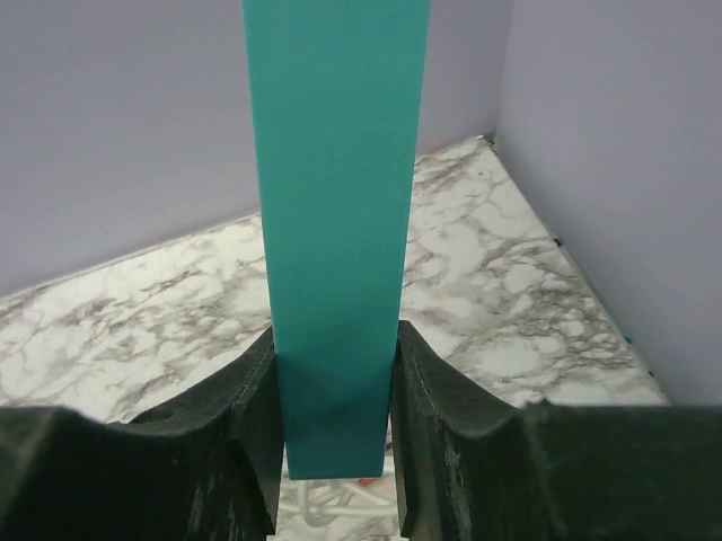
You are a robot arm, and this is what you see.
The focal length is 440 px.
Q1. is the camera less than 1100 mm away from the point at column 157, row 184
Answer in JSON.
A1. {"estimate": true}

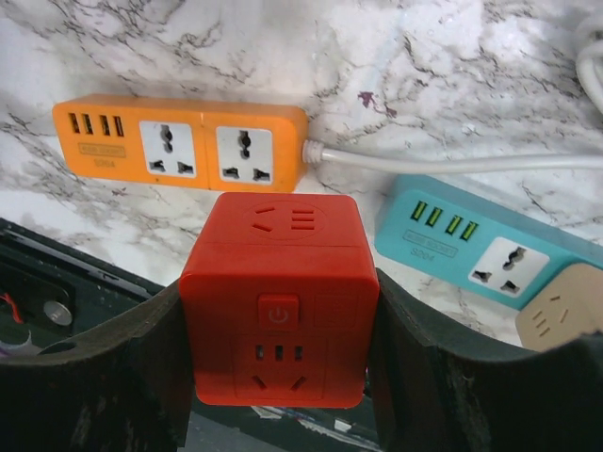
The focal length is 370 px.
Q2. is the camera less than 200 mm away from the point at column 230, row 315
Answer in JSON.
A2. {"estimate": true}

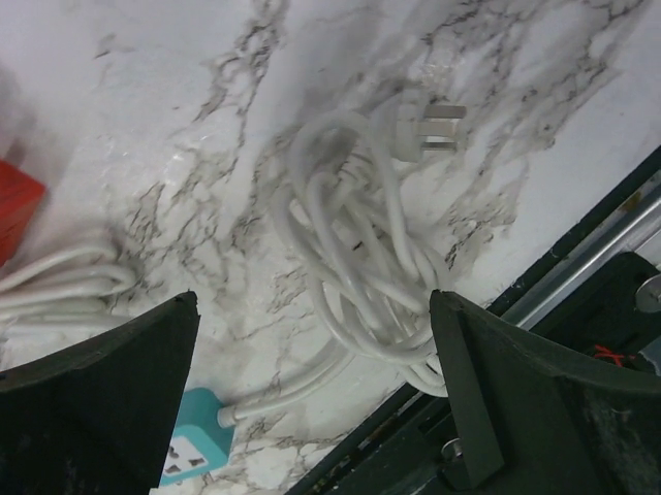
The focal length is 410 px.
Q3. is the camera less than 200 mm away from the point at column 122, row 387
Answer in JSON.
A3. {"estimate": true}

